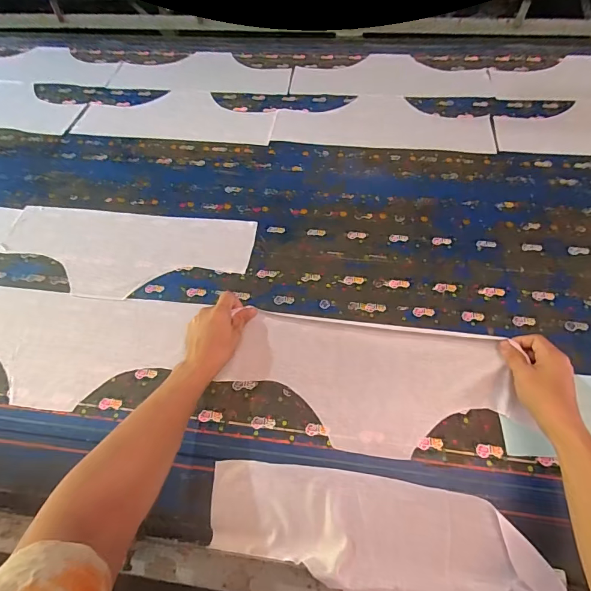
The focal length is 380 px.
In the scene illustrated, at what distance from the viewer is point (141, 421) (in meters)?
0.407

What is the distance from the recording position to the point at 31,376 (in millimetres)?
576

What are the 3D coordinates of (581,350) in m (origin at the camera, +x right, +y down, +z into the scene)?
(0.422, 0.081, 0.554)

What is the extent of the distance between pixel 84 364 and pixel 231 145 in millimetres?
557

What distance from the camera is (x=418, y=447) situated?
0.496 meters

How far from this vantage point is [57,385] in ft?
1.858

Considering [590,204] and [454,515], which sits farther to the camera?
[590,204]

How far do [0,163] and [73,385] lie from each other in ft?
2.189

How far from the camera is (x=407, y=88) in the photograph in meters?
0.930

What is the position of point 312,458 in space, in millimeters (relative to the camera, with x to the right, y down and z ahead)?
(23, 215, 495)

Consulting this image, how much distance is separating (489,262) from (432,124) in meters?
0.393

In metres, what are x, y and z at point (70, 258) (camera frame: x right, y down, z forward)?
(-0.423, -0.069, 0.708)

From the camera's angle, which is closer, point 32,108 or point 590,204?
point 590,204

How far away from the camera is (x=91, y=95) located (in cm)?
102.4

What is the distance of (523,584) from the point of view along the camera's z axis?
0.409 m

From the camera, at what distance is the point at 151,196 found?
2.593 feet

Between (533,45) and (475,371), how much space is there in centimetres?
99.6

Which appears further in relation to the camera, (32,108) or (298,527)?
(32,108)

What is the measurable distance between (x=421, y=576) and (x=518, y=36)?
4.226 feet

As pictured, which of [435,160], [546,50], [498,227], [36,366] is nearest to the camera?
[36,366]

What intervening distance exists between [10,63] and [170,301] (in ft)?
3.725

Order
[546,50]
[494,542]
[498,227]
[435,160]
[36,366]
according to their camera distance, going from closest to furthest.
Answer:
[494,542] < [36,366] < [498,227] < [435,160] < [546,50]

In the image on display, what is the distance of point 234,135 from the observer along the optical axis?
87.9 cm
